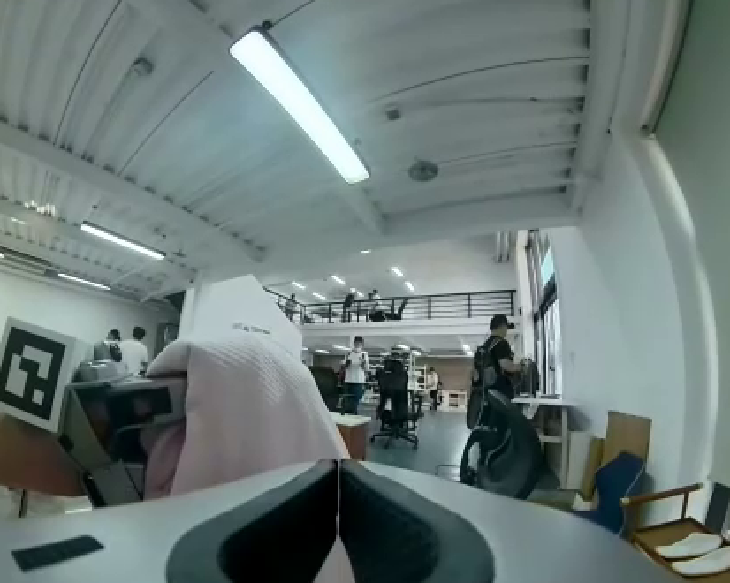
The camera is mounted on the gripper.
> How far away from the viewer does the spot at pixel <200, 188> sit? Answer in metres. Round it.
about 2.4m
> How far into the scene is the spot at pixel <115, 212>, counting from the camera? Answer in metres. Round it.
about 2.6m
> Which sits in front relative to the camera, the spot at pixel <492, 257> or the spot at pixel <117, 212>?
the spot at pixel <117, 212>
